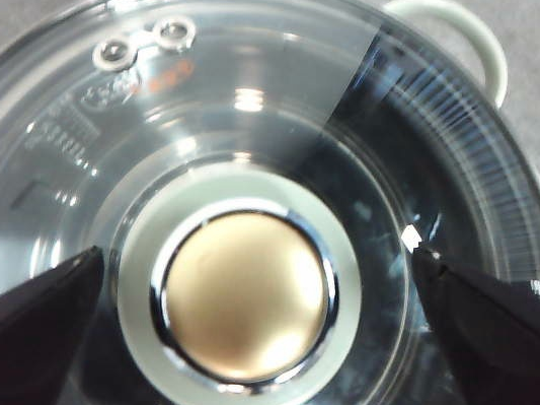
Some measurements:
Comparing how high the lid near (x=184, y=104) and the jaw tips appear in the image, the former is higher.
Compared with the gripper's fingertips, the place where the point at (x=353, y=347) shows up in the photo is lower.
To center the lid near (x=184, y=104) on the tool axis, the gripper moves 32 millimeters left and 27 millimeters up.
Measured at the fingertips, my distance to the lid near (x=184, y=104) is 91 millimeters.
